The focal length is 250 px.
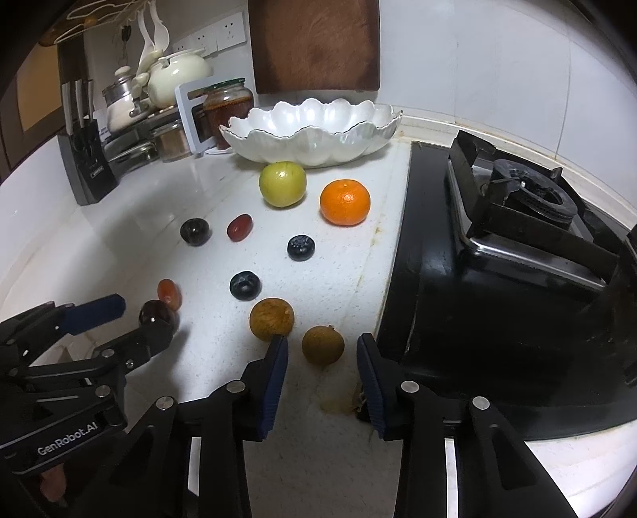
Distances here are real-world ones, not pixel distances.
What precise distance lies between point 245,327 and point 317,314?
1.91 inches

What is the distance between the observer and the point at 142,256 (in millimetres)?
217

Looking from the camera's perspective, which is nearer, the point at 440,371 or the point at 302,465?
the point at 302,465

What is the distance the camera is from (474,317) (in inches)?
5.43

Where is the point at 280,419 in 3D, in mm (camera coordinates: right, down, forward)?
(-22, 77, 113)

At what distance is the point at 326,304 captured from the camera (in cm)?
16.2

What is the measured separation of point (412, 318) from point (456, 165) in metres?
0.20

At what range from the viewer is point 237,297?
6.52 inches

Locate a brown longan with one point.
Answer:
(323, 345)

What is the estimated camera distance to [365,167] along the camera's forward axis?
1.003 ft

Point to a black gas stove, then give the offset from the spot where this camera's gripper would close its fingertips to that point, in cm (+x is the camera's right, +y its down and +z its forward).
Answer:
(518, 247), offset (16.8, -5.9, 3.2)

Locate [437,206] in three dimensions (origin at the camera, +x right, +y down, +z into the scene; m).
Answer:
(0.120, -0.070, 0.228)

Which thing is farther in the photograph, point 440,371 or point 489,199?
point 489,199

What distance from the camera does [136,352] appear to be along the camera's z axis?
9.4 centimetres

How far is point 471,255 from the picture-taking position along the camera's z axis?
0.18m

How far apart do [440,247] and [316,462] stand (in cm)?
17.7

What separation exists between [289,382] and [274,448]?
3.9 cm

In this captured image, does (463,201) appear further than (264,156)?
No

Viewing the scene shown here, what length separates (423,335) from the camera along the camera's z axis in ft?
0.44
